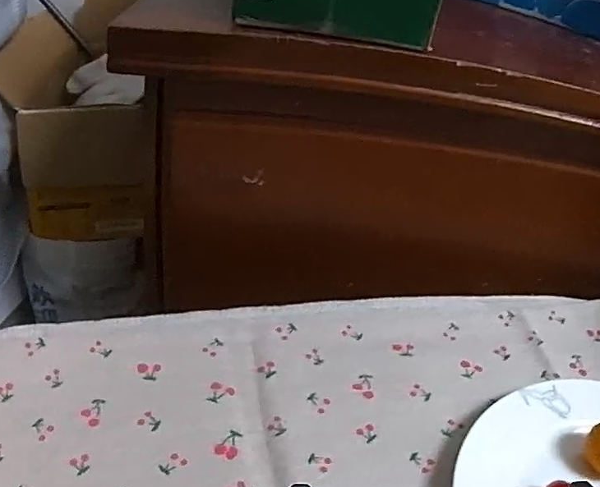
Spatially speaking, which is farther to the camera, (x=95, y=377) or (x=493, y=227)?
(x=493, y=227)

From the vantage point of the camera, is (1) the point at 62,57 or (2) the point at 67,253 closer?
(2) the point at 67,253

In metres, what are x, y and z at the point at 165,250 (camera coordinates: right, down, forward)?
(-0.095, 0.003, 0.425)

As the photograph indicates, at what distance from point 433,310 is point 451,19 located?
0.231 meters

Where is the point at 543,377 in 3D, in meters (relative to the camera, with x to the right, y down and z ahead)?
(0.154, 0.084, 0.362)

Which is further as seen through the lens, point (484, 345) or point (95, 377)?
point (484, 345)

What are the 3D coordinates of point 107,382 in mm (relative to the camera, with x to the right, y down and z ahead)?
(-110, 72, 325)

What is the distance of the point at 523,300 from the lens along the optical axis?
0.419m

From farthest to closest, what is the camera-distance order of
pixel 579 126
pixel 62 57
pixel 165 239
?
pixel 62 57 → pixel 165 239 → pixel 579 126

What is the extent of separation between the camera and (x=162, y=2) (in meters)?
0.380

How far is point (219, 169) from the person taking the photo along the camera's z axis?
0.390m

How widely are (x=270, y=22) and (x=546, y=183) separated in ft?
0.704

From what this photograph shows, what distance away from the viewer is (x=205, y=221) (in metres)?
0.412

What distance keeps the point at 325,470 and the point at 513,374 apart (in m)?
0.145

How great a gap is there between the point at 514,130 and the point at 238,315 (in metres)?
0.210

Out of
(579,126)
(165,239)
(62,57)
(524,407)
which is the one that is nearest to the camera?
(524,407)

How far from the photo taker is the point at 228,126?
37.3 centimetres

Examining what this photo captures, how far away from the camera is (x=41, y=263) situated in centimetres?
57.4

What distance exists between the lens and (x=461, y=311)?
404 millimetres

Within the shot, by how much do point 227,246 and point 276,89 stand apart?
0.385 ft

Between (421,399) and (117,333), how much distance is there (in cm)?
18.4

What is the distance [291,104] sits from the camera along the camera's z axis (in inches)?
14.37

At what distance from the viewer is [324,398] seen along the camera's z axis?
13.05 inches
